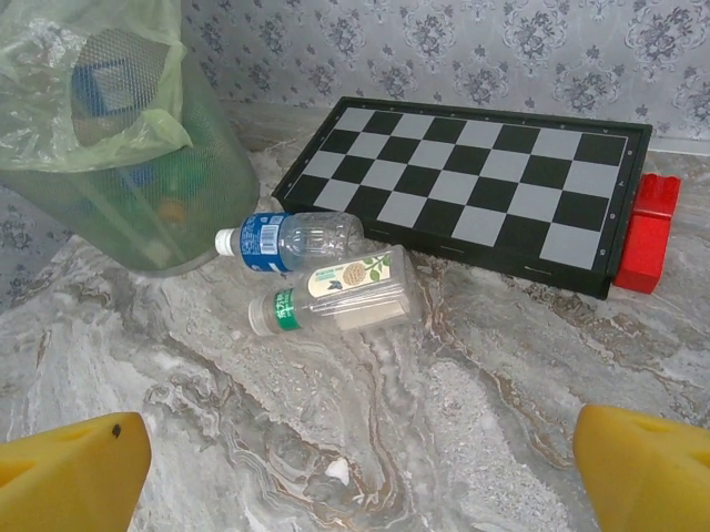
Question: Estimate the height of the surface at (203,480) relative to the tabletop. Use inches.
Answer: It's 0.0in up.

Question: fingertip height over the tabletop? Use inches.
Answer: I'd estimate 10.9in.

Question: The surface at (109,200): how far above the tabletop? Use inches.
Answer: Its height is 5.5in.

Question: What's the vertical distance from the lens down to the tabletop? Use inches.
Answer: The camera is at 14.6in.

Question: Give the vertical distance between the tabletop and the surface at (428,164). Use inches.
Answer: Its height is 1.6in.

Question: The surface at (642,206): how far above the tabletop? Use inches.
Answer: It's 0.9in up.

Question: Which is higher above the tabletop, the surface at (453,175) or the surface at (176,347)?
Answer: The surface at (453,175) is higher.

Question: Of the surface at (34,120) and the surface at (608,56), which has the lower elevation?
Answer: It's the surface at (608,56).

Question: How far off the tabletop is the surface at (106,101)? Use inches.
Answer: Its height is 9.0in.

